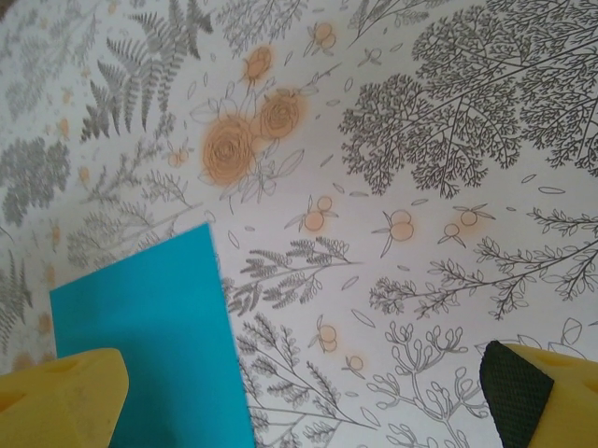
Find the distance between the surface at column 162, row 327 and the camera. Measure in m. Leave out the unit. 0.249
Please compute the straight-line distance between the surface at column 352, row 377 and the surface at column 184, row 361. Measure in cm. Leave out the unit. 11.6
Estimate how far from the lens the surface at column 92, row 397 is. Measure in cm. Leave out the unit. 7.9
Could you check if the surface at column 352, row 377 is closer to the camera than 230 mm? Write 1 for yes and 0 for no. 1
